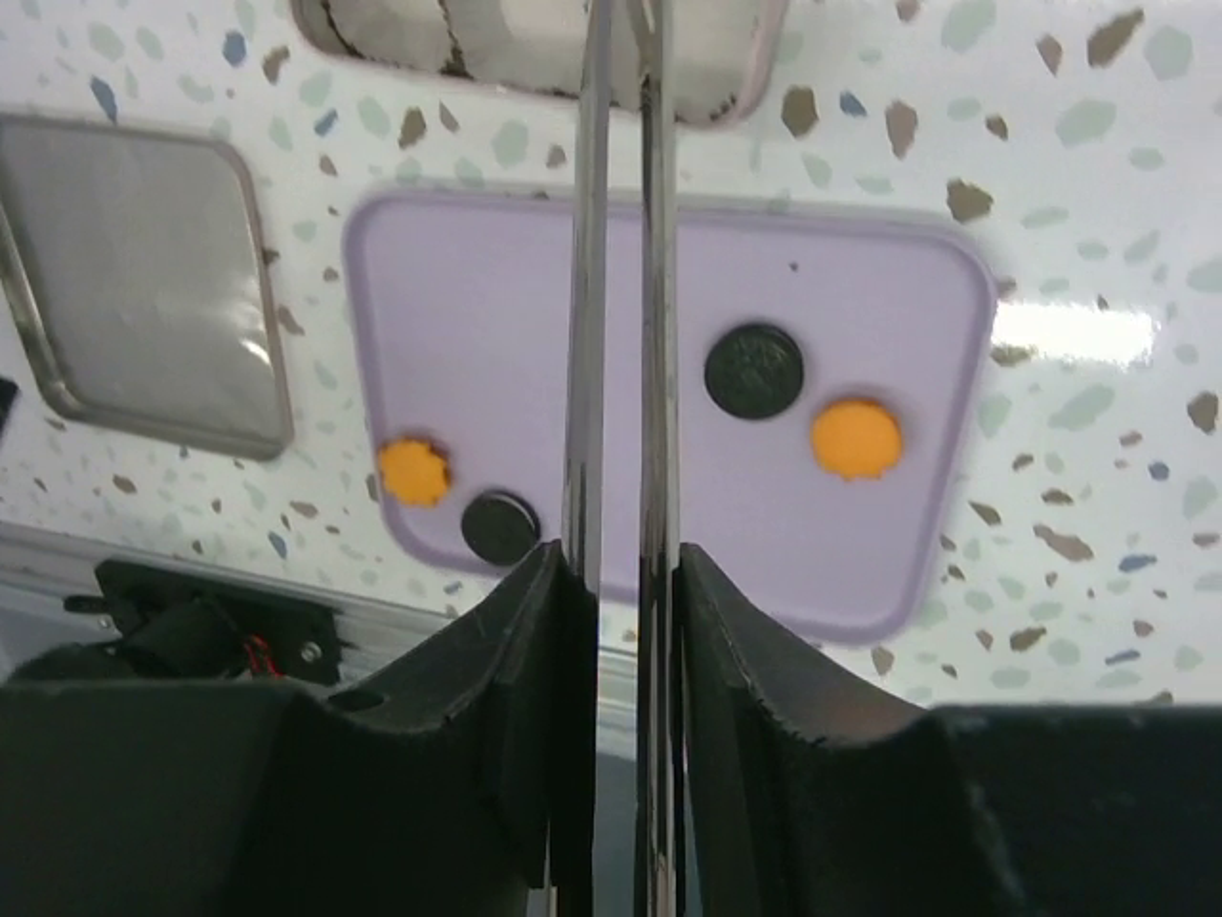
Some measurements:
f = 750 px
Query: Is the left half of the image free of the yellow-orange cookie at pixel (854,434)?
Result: Yes
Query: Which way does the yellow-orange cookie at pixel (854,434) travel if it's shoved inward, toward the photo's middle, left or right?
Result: Left
